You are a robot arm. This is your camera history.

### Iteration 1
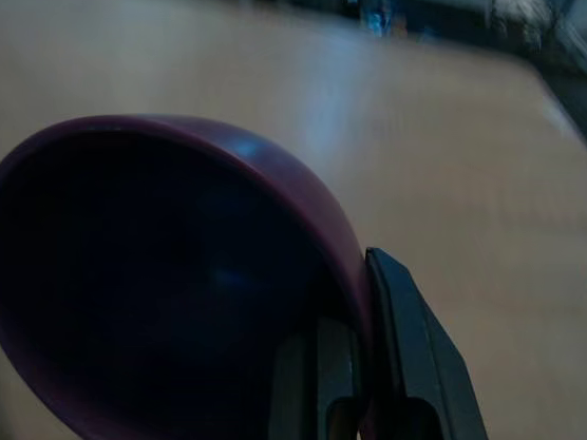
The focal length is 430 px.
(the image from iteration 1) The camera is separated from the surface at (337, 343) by 7 cm.
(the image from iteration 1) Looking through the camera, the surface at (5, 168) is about 8 cm away.

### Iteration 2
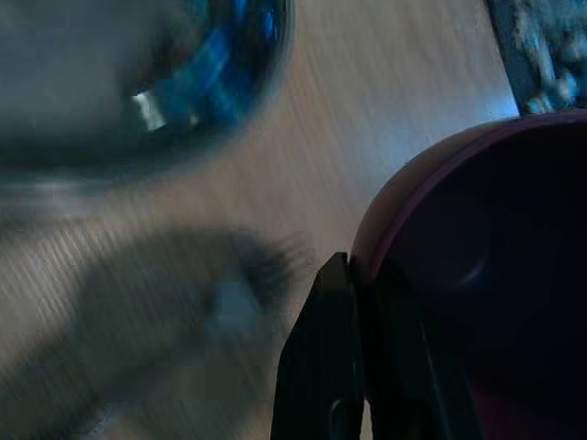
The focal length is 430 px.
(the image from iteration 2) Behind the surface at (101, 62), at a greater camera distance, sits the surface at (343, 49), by 13 cm.
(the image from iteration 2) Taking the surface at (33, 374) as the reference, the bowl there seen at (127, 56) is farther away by 2 cm.
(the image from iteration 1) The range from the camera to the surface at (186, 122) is 8 cm.
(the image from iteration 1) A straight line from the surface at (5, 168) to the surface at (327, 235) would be 6 cm long.
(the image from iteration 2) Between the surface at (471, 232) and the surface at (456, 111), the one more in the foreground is the surface at (471, 232).
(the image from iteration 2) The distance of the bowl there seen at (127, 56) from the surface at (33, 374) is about 11 cm.
